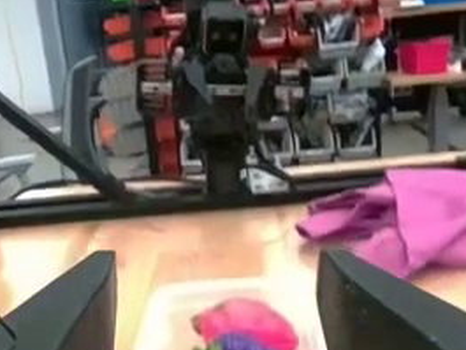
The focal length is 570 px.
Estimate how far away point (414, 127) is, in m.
4.124
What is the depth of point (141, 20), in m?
2.686
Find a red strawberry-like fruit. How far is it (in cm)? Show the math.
Location: (247, 315)
Edge pixels: (198, 314), (295, 333)
Span in the image = √((295 - 198)² + (333 - 314)²) = 99 px
Real span ≈ 7.2 cm
Depth = focal length × real span / span in the image = 570 × 7.2 / 99 = 41.5 cm
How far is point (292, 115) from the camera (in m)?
0.620
